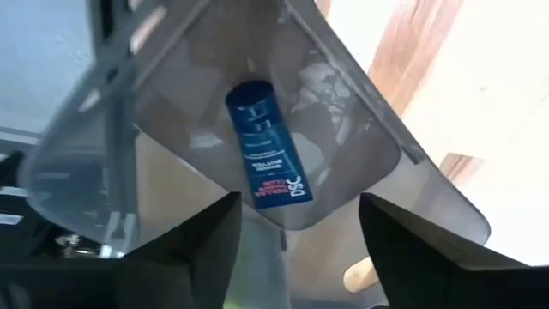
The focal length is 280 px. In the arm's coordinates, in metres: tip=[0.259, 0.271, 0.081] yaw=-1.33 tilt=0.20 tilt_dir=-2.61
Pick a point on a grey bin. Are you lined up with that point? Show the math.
Grey bin: pixel (171, 112)
Going straight down, the gripper lands at: (282, 108)
Error right in the image ≈ -0.074 m
Error up in the image ≈ -0.001 m
Image right, in the arm's axes = (cos(yaw), sin(yaw)) = (cos(-1.33), sin(-1.33)) = (0.238, -0.971)
Image up, in the arm's axes = (-sin(yaw), cos(yaw)) = (0.971, 0.238)
Move = error right * image right + error up * image up = -0.074 * (0.238, -0.971) + (-0.001) * (0.971, 0.238) = (-0.019, 0.072) m
Target = tip + move = (0.259, 0.271) + (-0.019, 0.072) = (0.240, 0.343) m
Length of the move = sqrt((-0.019)^2 + 0.072^2) = 0.074 m
Lined up (within 0.02 m)? 0.074 >= 0.02, so no
